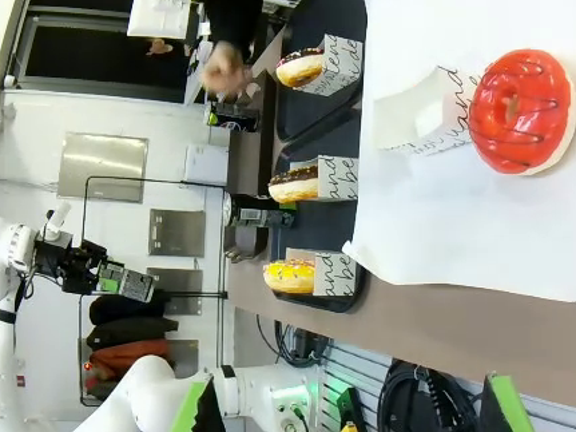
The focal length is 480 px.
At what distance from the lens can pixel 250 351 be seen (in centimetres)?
403.7

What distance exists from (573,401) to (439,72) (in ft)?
0.875

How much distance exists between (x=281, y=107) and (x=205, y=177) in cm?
369.0

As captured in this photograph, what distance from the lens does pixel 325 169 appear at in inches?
22.29

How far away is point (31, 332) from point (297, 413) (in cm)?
385.0

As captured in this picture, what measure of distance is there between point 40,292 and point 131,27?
2459 mm

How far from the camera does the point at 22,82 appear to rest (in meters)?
4.078

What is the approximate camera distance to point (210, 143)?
454.1cm

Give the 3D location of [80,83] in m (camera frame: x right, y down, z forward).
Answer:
(-1.989, -1.274, 4.246)

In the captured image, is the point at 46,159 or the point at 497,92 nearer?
the point at 497,92

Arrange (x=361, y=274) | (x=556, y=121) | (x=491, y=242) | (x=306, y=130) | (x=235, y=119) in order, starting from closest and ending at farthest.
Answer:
(x=556, y=121)
(x=491, y=242)
(x=361, y=274)
(x=306, y=130)
(x=235, y=119)

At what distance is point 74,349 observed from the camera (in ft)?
13.374

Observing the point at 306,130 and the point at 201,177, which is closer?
the point at 306,130

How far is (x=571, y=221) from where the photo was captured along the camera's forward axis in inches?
10.90

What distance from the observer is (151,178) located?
4.354 m

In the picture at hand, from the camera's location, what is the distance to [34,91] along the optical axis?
4.066 meters

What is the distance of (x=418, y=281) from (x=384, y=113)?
0.576ft

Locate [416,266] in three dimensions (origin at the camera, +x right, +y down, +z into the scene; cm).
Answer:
(11.2, 4.4, 41.1)

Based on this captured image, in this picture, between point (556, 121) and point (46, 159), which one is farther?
point (46, 159)

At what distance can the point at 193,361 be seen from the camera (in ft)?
14.276

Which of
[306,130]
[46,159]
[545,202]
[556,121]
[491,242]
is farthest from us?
[46,159]

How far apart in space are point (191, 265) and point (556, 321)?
14.107 ft

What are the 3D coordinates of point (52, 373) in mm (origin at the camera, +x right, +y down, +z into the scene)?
(-2219, 1407, 3983)
